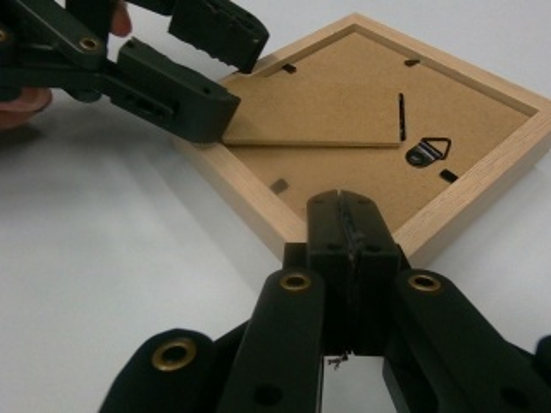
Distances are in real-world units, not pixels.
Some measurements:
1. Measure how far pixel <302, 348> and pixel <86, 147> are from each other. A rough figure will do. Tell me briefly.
Looks like 193 mm.
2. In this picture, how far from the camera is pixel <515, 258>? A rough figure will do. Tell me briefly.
Roughly 135 mm.
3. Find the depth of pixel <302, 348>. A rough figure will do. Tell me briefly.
Roughly 53 mm.
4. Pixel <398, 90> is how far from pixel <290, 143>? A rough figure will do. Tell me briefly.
57 mm
